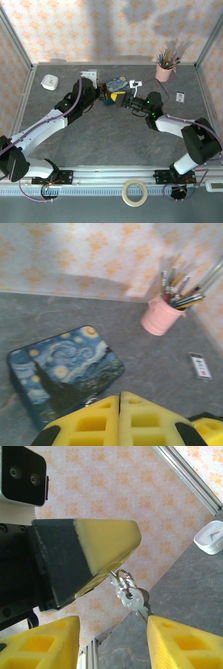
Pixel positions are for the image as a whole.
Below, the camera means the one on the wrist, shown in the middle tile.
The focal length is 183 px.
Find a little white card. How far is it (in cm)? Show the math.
Location: (201, 365)
Opposite edges: (194, 353), (205, 378)
Apparent size = sqrt((205 - 194)^2 + (378 - 353)^2) = 27 px
True size ≈ 8.5 cm
Distance = focal length * true size / apparent size = 183 * 8.5 / 27 = 57.6 cm
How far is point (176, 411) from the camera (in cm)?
43.5
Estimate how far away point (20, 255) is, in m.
0.427
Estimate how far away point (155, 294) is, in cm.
71.5
